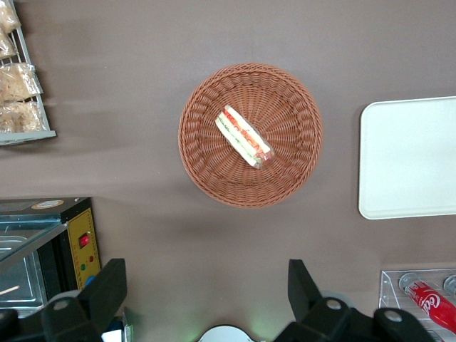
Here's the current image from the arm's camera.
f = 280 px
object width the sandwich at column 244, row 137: 0.051 m.
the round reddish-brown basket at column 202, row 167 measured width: 0.291 m.
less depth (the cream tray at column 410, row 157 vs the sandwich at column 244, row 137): The sandwich.
